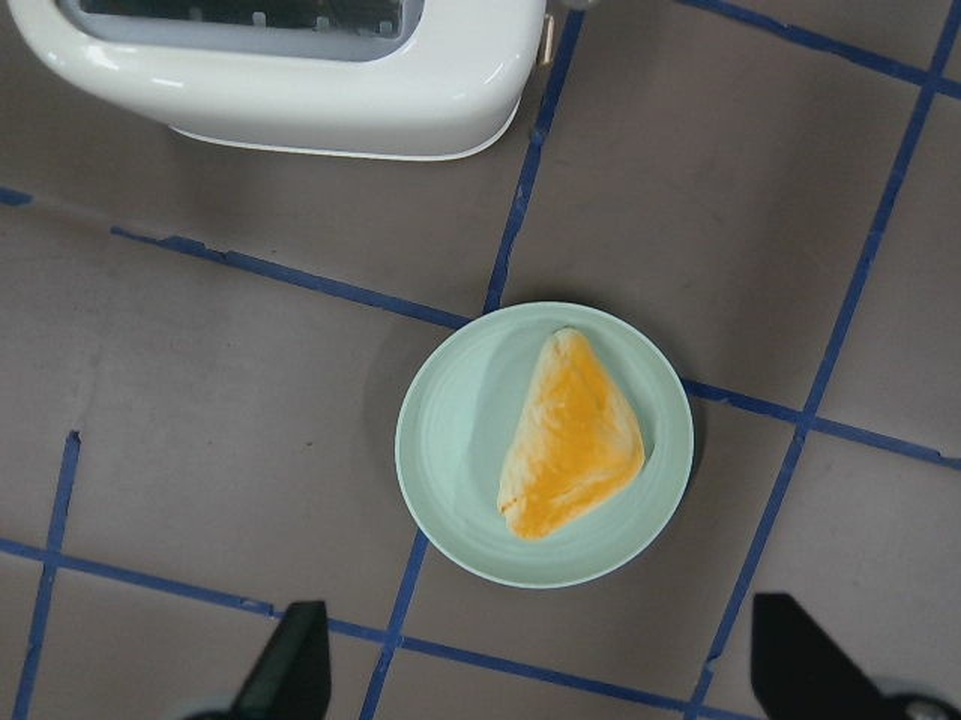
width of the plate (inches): 7.9
